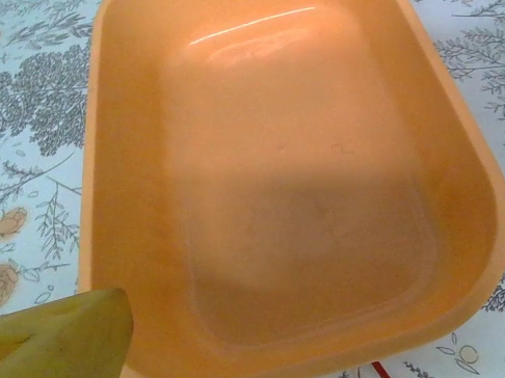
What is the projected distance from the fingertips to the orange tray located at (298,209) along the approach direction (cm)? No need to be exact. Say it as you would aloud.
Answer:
twelve centimetres
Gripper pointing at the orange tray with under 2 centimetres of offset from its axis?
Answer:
no
